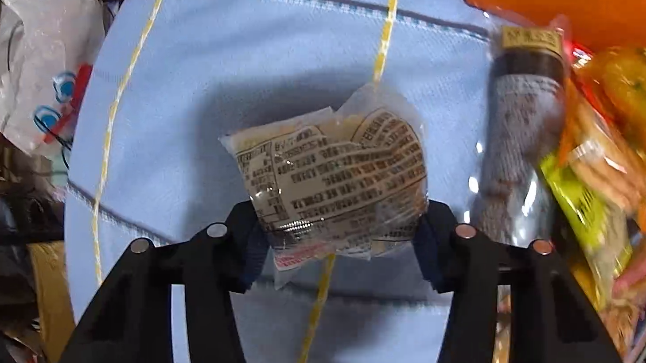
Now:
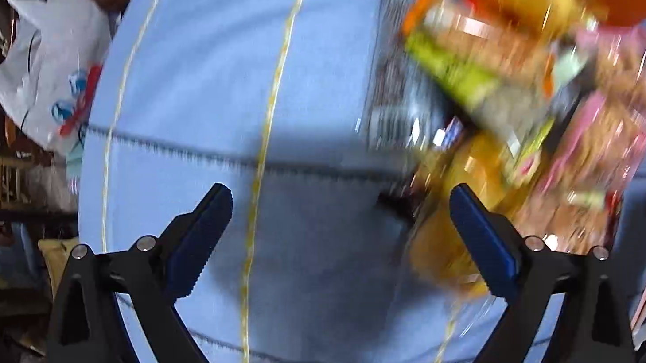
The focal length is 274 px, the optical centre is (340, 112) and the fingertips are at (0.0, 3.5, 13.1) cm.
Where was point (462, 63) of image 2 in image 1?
[589, 197]
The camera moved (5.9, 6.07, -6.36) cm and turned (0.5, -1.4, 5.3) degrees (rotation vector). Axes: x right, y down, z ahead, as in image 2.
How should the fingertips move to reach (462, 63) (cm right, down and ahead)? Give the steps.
Match in image 1: (589, 197)
Lens distortion: too large to triangulate
Depth by eye: about 14.8 cm
Right of the camera: about 7.1 cm
Down from the camera: about -2.9 cm
Offset = (right, down, depth) - fingertips = (7.1, -2.9, 14.8) - (0.0, 3.5, 13.1) = (7.1, -6.4, 1.7) cm
Is that point where the fingertips would close? no
